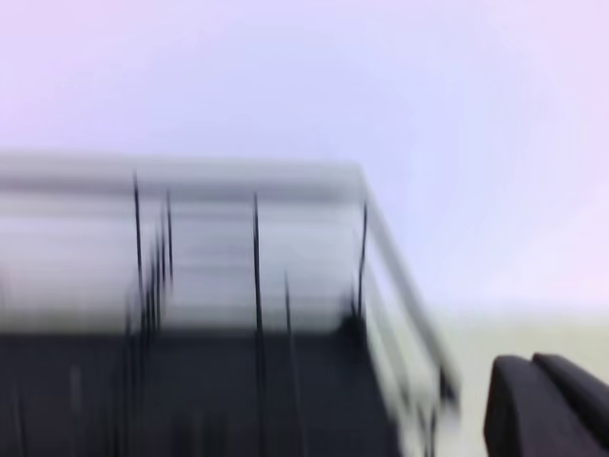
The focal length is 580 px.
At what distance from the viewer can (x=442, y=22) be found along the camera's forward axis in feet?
1.731

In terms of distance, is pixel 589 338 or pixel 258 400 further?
pixel 589 338

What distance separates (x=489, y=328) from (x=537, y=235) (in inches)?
4.56

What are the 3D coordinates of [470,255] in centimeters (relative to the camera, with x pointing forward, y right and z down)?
(64.8, 19.7, 1.1)

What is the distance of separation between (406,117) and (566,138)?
6.62 inches

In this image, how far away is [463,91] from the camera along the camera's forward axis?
0.561m

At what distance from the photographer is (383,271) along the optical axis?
653 mm

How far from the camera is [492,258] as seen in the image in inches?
25.65

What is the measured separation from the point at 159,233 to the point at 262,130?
0.158 m

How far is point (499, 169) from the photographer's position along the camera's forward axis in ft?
1.978

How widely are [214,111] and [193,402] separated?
268 millimetres

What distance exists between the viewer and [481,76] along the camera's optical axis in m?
0.555

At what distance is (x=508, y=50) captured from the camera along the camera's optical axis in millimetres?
545

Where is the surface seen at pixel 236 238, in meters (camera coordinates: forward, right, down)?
(0.626, -0.063, -0.008)

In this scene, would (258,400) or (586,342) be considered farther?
(586,342)

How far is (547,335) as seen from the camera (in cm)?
65.4

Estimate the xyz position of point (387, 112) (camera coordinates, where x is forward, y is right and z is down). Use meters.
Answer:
(0.566, 0.091, -0.129)

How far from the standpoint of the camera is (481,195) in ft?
2.018

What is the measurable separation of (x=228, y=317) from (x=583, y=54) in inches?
16.78

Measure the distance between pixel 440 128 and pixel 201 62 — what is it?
240 millimetres
